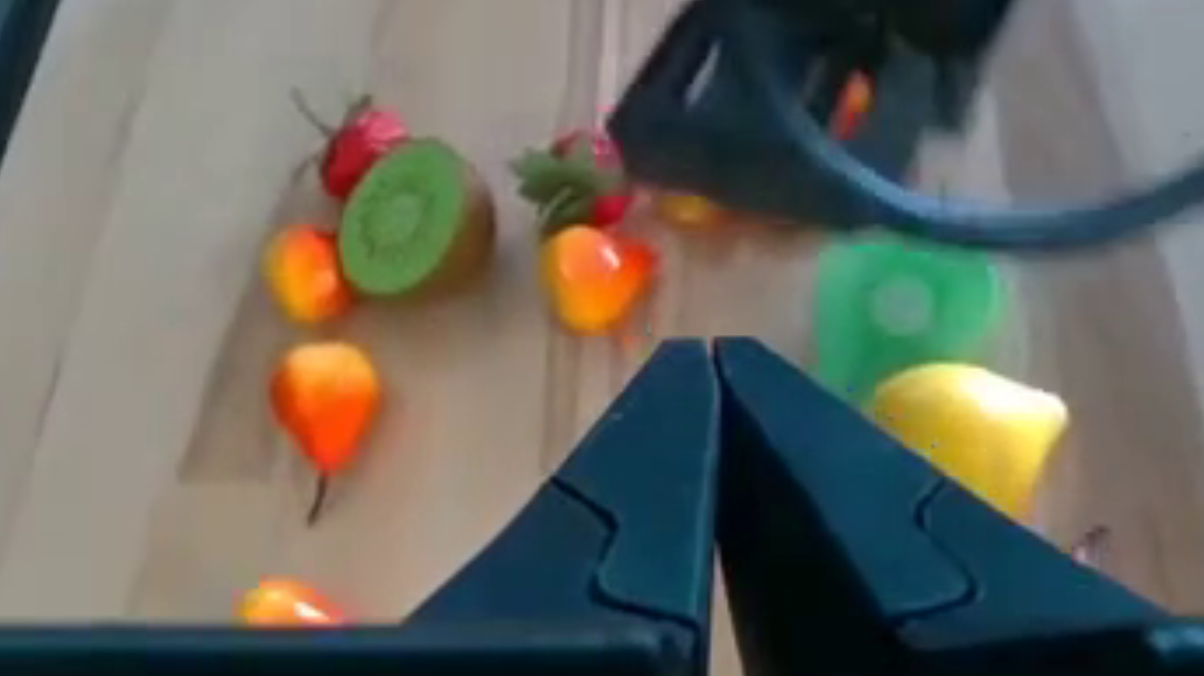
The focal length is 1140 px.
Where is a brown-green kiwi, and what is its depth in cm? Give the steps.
Pixel: (421, 204)
Opposite edges: (416, 141), (416, 295)
Size in pixels = 295 - 141 = 154 px
Actual size ≈ 4.8 cm
Depth = focal length × actual size / size in pixels = 1140 × 4.8 / 154 = 35.5 cm
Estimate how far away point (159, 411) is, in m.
0.358
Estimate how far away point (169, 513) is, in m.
0.341
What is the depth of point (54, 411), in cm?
36.4
